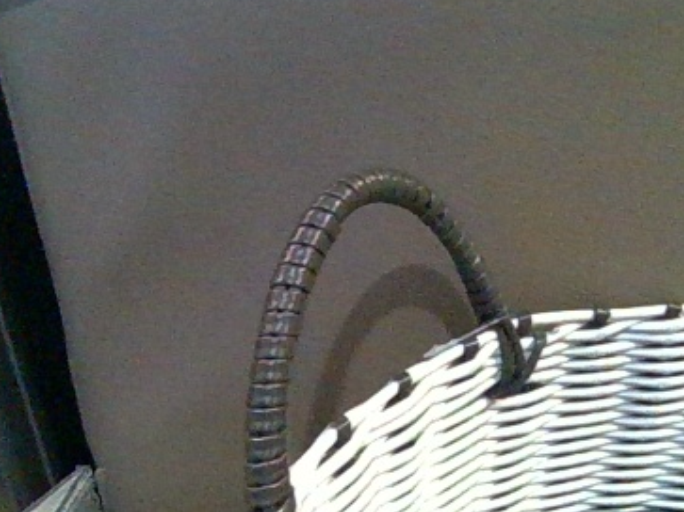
the depth at the point at [253, 204]?
=> 31.4 centimetres
Compare the depth of the point at [328, 208] and the point at [632, 413]; which is closer to the camera?
=> the point at [328, 208]
How far off is the point at [519, 462] from whoever took this picture?
=> 32.9 centimetres
the camera and the woven basket at pixel [581, 456] less than 60 centimetres apart?
=> yes
What's the distance from my viewpoint to the point at [70, 40]?
=> 29.0 centimetres
distance from camera to the point at [609, 166]?
=> 30.3 centimetres
Work out how far the point at [389, 290] is from the camera's viewpoint.
=> 32.8 centimetres
